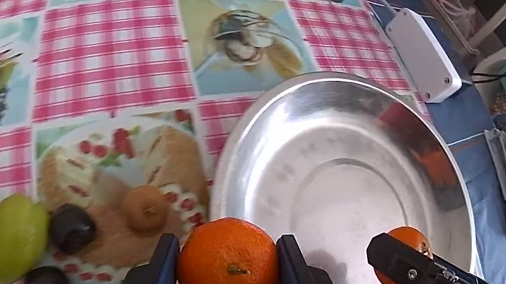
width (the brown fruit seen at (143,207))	3 cm
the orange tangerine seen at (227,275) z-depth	10 cm
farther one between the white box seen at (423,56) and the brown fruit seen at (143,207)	the white box
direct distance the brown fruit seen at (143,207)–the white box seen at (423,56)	33 cm
